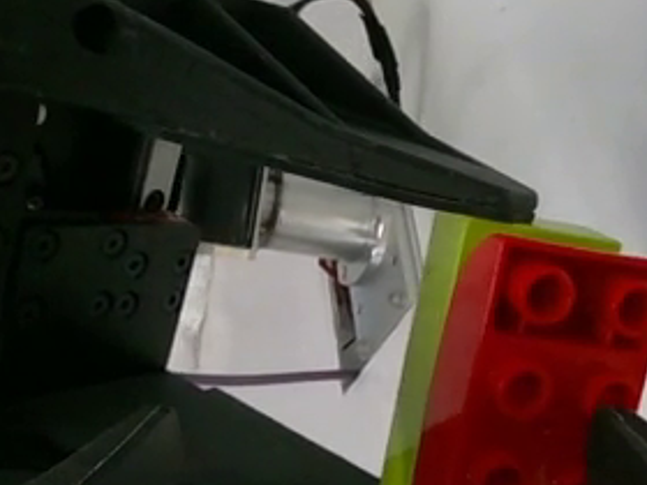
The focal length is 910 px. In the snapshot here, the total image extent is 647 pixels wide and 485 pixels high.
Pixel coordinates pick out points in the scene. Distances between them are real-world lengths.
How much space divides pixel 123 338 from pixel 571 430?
0.365 feet

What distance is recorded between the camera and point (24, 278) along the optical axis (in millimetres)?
188

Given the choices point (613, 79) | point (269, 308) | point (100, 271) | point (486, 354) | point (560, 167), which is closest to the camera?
point (486, 354)

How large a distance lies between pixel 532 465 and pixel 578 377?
16mm

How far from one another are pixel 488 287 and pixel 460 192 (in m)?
0.025

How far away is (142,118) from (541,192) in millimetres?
339

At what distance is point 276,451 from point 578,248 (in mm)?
84

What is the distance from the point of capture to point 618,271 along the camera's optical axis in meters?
0.143

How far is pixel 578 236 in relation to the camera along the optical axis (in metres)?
0.153

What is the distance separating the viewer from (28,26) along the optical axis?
5.72 inches

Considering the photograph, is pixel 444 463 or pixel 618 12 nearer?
pixel 444 463

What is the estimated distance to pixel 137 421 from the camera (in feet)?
0.445

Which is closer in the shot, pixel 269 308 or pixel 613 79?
pixel 613 79

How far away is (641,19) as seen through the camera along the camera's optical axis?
40.7 centimetres

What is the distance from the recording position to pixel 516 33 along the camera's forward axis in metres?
0.512

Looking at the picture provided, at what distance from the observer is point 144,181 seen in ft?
0.695

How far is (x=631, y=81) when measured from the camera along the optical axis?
40.6 centimetres

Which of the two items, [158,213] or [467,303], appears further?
[158,213]

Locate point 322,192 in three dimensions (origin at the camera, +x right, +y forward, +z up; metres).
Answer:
(0.000, 0.616, 0.033)

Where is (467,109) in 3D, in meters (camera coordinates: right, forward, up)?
(0.088, 0.554, 0.081)

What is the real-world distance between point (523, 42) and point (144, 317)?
34.7cm

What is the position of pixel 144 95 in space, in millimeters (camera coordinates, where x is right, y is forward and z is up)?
(-29, 153, 24)

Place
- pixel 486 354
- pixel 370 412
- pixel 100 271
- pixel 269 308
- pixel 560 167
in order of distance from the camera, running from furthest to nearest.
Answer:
pixel 269 308 > pixel 370 412 > pixel 560 167 > pixel 100 271 > pixel 486 354
